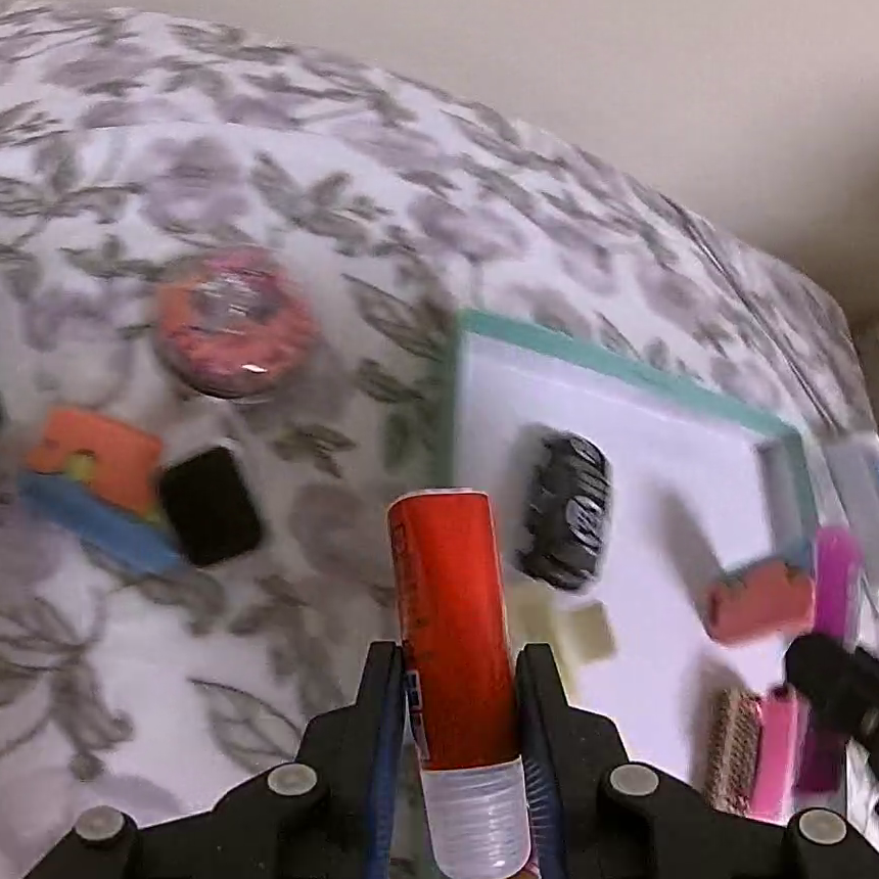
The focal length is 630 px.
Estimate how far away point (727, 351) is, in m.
0.399
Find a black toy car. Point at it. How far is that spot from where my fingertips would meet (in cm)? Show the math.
Where the fingertips would meet: at (452, 667), depth ≈ 13.1 cm
Black toy car: at (564, 511), depth ≈ 25.4 cm
Forward = object depth − fingertip depth = 25.4 − 13.1 = 12.3 cm
Right of the fingertips ≈ 4.6 cm
Down from the fingertips ≈ -3.1 cm
Distance = √(forward² + right² + down²) = √(12.3² + 4.6² + (-3.1)²) = 13.5 cm
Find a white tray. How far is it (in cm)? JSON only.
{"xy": [620, 399], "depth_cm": 32.9}
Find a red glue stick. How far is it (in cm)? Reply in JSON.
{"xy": [452, 618], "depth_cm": 11.0}
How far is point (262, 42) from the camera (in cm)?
34.6
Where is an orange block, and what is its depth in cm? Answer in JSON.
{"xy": [758, 603], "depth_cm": 26.8}
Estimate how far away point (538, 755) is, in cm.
9.6
